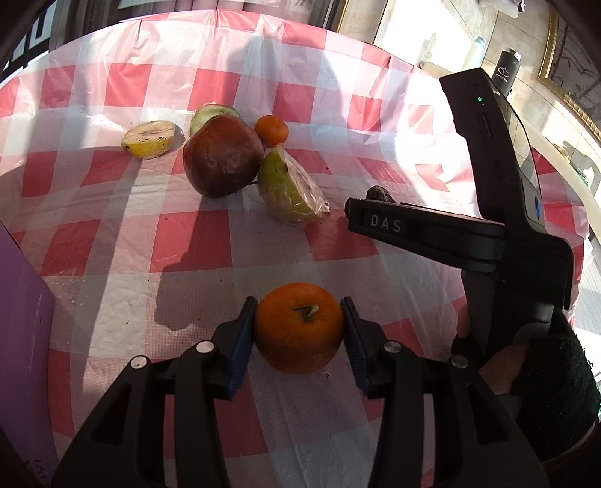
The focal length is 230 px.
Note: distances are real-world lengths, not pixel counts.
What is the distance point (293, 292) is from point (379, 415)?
3.49 inches

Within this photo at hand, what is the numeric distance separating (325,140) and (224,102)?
145mm

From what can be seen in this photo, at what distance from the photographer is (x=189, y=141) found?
140 mm

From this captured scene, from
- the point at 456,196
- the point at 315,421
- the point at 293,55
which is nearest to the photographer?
the point at 315,421

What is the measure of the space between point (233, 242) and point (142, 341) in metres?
0.090

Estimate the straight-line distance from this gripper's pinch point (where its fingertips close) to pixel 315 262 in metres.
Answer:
0.041

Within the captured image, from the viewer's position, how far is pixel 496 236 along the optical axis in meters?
0.062

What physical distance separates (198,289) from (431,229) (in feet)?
0.417

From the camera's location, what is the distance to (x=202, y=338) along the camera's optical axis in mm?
110

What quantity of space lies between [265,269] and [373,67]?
31.6 cm

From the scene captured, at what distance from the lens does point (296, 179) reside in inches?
5.75

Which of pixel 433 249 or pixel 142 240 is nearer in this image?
pixel 433 249

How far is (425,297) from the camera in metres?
0.163

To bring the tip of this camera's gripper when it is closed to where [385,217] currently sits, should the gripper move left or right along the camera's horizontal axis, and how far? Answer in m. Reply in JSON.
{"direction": "right", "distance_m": 0.042}

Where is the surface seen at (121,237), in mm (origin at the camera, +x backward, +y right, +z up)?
(-134, -132, 7)

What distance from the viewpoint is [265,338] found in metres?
0.093

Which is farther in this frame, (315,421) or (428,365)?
(315,421)

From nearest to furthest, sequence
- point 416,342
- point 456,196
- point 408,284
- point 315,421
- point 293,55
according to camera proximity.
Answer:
point 315,421 < point 416,342 < point 408,284 < point 293,55 < point 456,196

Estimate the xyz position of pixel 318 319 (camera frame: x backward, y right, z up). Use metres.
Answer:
(-0.092, 0.008, -0.030)

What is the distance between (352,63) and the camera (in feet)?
0.776

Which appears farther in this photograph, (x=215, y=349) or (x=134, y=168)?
(x=134, y=168)

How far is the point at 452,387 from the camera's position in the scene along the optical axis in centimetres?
5.1

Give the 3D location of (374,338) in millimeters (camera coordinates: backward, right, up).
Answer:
(-82, 29, -35)

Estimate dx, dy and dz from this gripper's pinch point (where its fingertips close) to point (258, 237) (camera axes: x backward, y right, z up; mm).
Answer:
(-33, -29, 42)

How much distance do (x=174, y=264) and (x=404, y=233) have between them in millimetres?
135

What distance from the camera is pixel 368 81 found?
0.260 meters

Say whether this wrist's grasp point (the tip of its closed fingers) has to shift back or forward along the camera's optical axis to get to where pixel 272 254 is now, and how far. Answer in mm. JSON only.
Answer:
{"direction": "forward", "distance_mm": 27}
